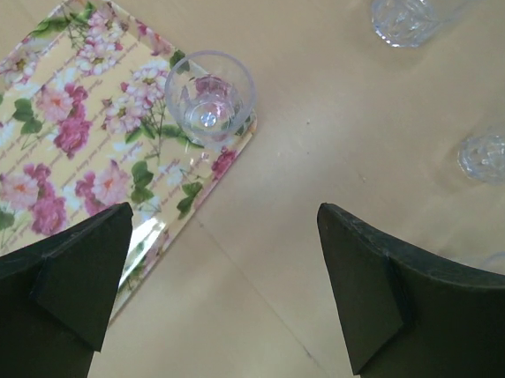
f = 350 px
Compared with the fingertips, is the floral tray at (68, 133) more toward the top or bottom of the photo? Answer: The floral tray at (68, 133) is closer to the top edge than the fingertips.
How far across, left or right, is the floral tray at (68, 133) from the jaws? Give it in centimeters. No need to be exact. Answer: 14 cm left, roughly.
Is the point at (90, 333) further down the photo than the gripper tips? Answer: Yes.
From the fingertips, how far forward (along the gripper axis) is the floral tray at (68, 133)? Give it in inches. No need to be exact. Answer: The floral tray at (68, 133): 5 in.
